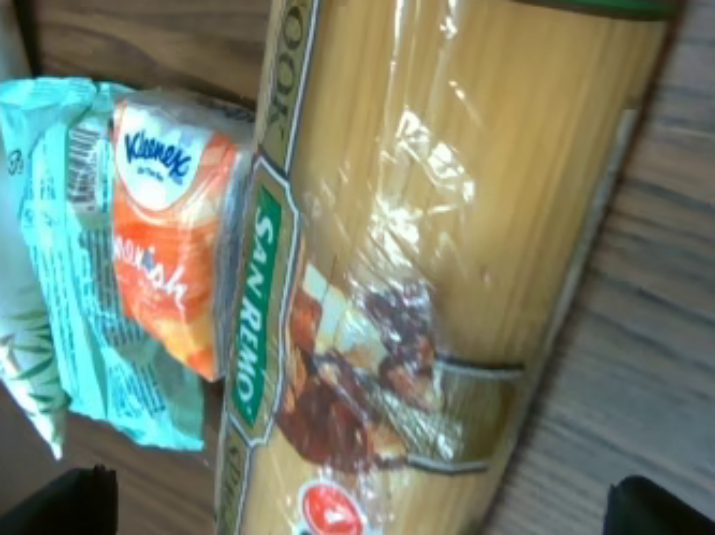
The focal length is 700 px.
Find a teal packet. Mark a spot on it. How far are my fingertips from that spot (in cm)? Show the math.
Where the fingertips would meet: pixel (359, 508), depth ≈ 9.5 cm
Teal packet: pixel (136, 392), depth ≈ 23.3 cm
Forward = object depth - fingertip depth = 23.3 - 9.5 = 13.8 cm
Right of the fingertips ≈ -7.5 cm
Down from the fingertips ≈ 1.2 cm
Distance = √(forward² + right² + down²) = √(13.8² + (-7.5)² + 1.2²) = 15.8 cm
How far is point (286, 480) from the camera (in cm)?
18.2
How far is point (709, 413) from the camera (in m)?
0.146
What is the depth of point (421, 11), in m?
0.120
